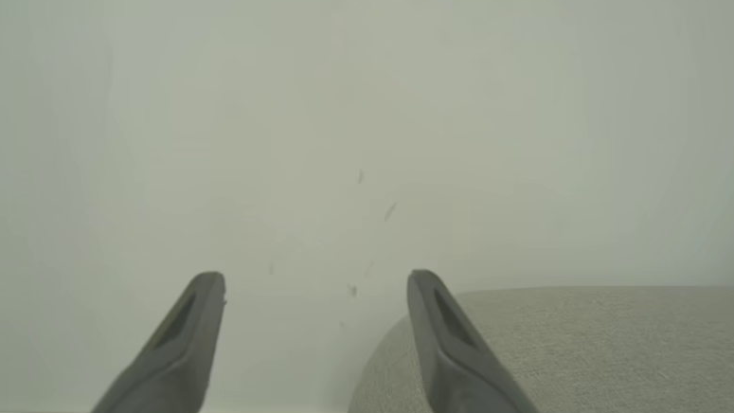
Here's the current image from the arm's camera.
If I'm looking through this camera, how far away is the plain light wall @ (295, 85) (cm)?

about 41.7 cm

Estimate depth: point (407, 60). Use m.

about 0.422 m

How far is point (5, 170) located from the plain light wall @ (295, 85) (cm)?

about 27.9 cm

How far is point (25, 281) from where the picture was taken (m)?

about 0.434 m

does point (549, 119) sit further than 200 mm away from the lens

yes

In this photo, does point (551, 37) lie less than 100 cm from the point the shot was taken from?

yes

